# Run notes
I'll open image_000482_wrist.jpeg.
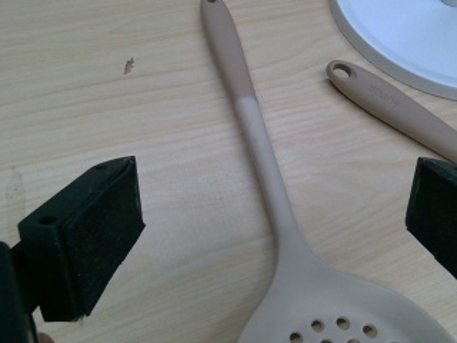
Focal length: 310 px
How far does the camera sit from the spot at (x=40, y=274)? 6.9 centimeters
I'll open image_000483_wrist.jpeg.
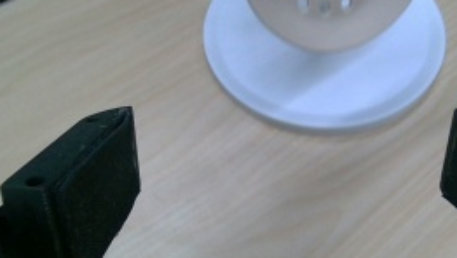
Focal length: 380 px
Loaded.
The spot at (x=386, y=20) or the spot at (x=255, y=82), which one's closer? the spot at (x=386, y=20)
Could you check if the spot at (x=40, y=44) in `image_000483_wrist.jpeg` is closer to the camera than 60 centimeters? yes
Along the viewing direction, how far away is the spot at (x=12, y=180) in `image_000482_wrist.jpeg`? 19.8 centimeters
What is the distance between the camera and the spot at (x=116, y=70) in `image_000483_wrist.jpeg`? 34.5 centimeters
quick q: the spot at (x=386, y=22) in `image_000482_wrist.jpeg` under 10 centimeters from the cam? no
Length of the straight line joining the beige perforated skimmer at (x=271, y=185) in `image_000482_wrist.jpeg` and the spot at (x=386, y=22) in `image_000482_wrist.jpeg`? 18.1 centimeters
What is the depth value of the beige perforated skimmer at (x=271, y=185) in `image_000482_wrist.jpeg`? 18.3 centimeters
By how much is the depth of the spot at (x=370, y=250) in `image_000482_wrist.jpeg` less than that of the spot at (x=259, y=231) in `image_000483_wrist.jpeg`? 8.2 centimeters
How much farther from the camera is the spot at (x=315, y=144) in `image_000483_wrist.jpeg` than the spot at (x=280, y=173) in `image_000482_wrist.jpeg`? 9.7 centimeters
